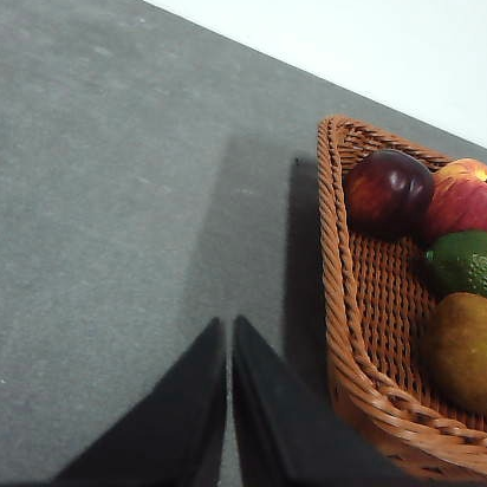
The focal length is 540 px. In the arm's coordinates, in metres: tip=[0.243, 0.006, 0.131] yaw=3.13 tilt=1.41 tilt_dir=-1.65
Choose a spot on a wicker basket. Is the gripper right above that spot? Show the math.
Wicker basket: pixel (345, 311)
Where the gripper would land: below the image
Offset right in the image ≈ 0.073 m
Offset up in the image ≈ 0.089 m
Image right, in the arm's axes = (cos(yaw), sin(yaw)) = (cos(3.13), sin(3.13)) = (-1.000, 0.012)
Image up, in the arm's axes = (-sin(yaw), cos(yaw)) = (-0.012, -1.000)
Move = offset right × image right + offset up × image up = 0.073 × (-1.000, 0.012) + 0.089 × (-0.012, -1.000) = (-0.074, -0.088) m
Goal = tip + move = (0.243, 0.006) + (-0.074, -0.088) = (0.169, -0.082) m
Distance to move = √((-0.074)² + (-0.088)²) = 0.115 m
Lined up (within 0.02 m)? 0.115 ≥ 0.02, so no
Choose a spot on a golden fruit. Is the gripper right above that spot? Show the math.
Golden fruit: pixel (481, 354)
Where the gripper would land: below the image
Offset right in the image ≈ 0.156 m
Offset up in the image ≈ 0.100 m
Image right, in the arm's axes = (cos(yaw), sin(yaw)) = (cos(3.13), sin(3.13)) = (-1.000, 0.012)
Image up, in the arm's axes = (-sin(yaw), cos(yaw)) = (-0.012, -1.000)
Move = offset right × image right + offset up × image up = 0.156 × (-1.000, 0.012) + 0.100 × (-0.012, -1.000) = (-0.157, -0.098) m
Goal = tip + move = (0.243, 0.006) + (-0.157, -0.098) = (0.086, -0.092) m
Distance to move = √((-0.157)² + (-0.098)²) = 0.185 m
Lined up (within 0.02 m)? 0.185 ≥ 0.02, so no
